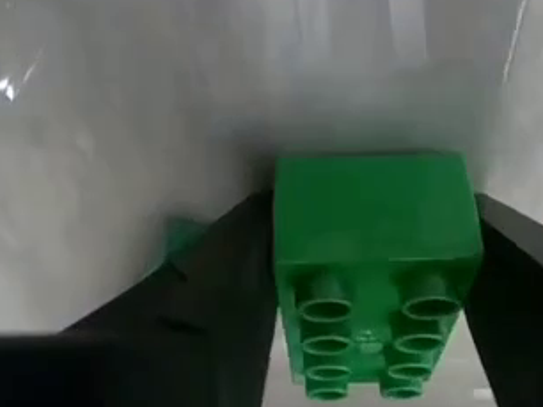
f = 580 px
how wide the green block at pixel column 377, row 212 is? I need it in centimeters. 3.1
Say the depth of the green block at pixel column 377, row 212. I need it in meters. 0.092
